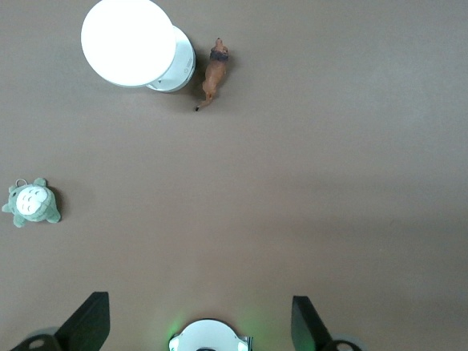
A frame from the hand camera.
For the fingertips to be even with the lamp near <133, 46>, the arm must advance 10 in.
The in-plane displacement between the gripper axis and the lamp near <133, 46> amounts to 4 in left and 9 in up.
